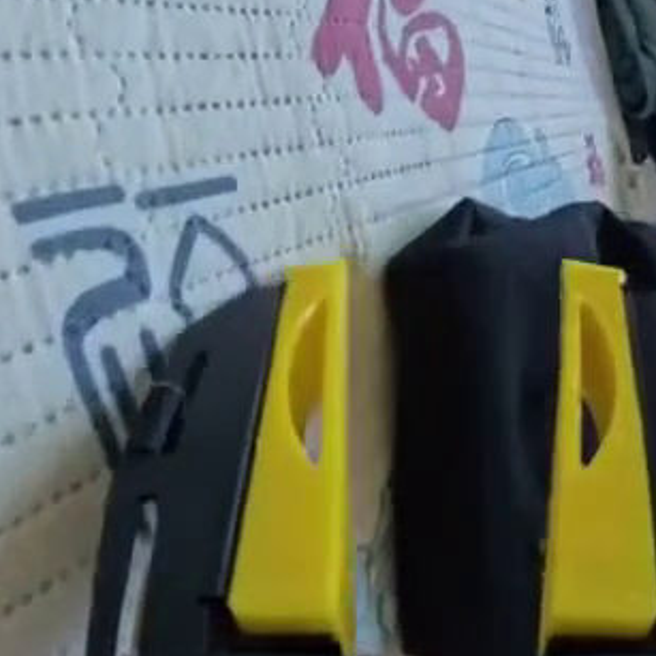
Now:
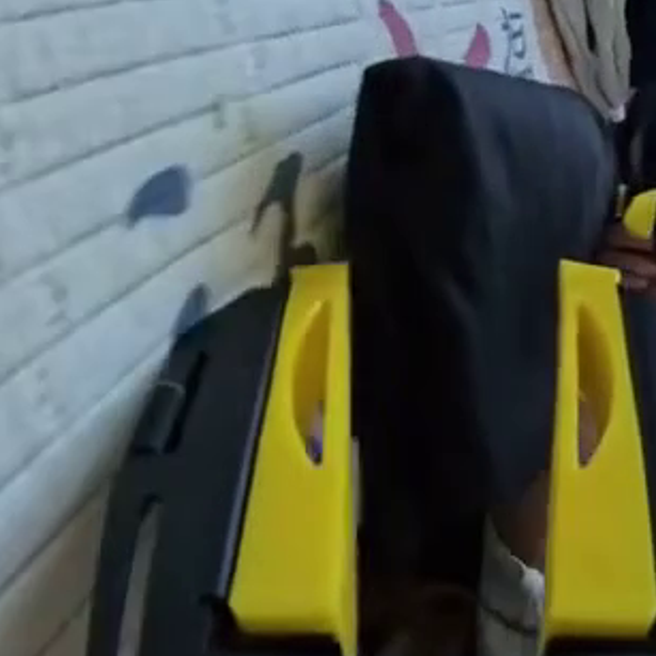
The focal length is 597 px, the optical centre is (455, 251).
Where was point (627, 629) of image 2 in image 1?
on the gripper
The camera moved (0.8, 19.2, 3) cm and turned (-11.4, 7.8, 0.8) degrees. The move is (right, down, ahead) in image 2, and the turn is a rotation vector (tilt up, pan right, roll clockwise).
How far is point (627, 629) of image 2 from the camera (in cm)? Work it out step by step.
Same point in image 1: it moves with the camera, so can't triangulate
Estimated depth ~ 6.0 cm
